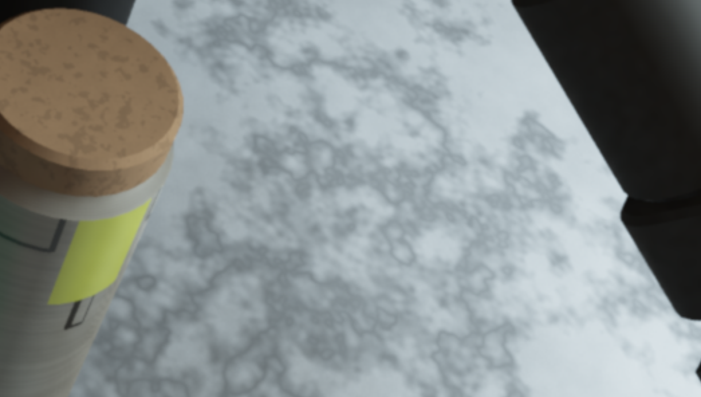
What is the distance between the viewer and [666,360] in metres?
0.58

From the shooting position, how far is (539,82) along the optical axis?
661 mm

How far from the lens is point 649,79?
0.36m

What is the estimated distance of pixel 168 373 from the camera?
1.566 feet

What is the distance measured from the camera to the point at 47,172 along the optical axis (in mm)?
325

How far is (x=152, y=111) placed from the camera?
34.2 centimetres

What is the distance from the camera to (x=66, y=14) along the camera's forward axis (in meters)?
0.35

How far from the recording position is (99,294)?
0.38m

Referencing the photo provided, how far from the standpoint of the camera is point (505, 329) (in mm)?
553
